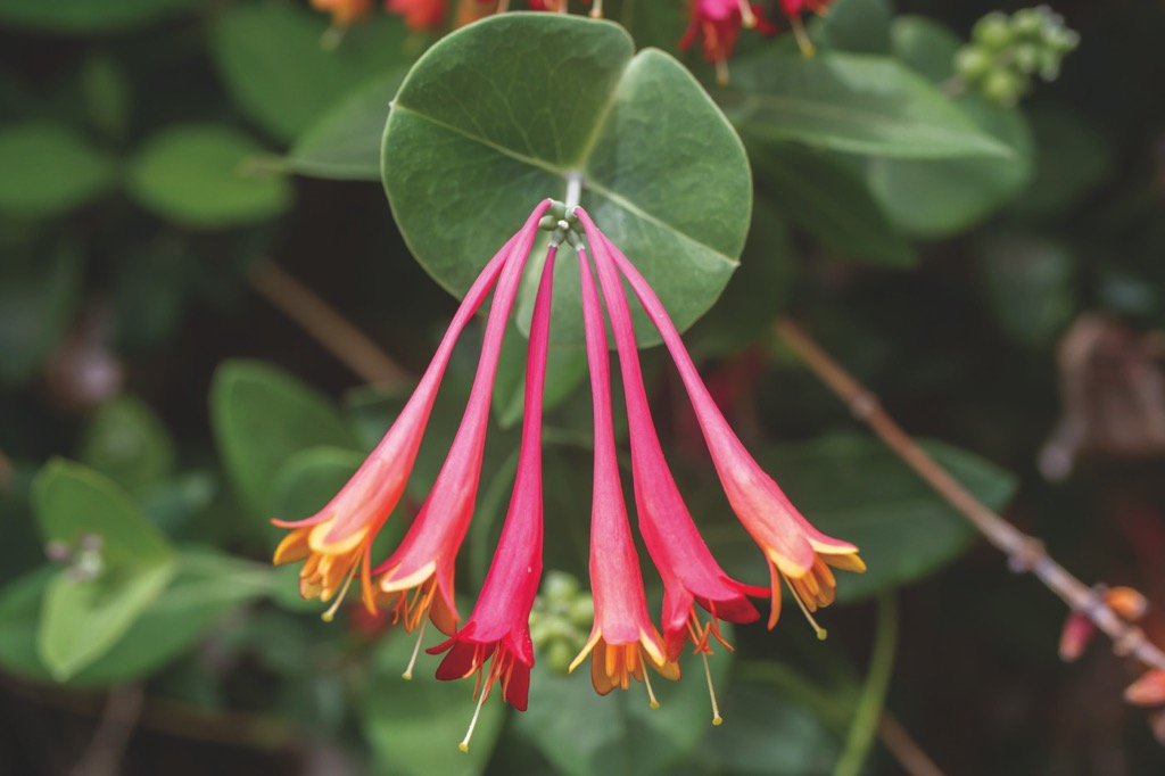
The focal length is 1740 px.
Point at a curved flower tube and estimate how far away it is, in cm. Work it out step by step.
Location: (612, 538)
Edges: (580, 248), (626, 685)
Size in the image = √((626 − 580)² + (685 − 248)²) = 439 px
Actual size ≈ 4.5 cm
Depth = focal length × actual size / size in the image = 1740 × 4.5 / 439 = 17.8 cm
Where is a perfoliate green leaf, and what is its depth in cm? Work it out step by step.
Location: (561, 135)
Edges: (396, 107), (745, 212)
Size in the image = √((745 − 396)² + (212 − 107)²) = 364 px
Actual size ≈ 4.0 cm
Depth = focal length × actual size / size in the image = 1740 × 4.0 / 364 = 19.1 cm
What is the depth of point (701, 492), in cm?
25.9
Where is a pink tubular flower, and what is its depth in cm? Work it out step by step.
Location: (513, 549)
Edges: (468, 748), (554, 248)
Size in the image = √((554 − 468)² + (748 − 248)²) = 507 px
Actual size ≈ 5.2 cm
Depth = focal length × actual size / size in the image = 1740 × 5.2 / 507 = 17.8 cm
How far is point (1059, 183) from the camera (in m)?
0.289
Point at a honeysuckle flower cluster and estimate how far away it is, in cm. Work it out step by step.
Location: (521, 530)
Edges: (274, 521), (857, 549)
Size in the image = √((857 − 274)² + (549 − 521)²) = 584 px
Actual size ≈ 6.0 cm
Depth = focal length × actual size / size in the image = 1740 × 6.0 / 584 = 17.9 cm
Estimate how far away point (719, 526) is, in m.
0.254
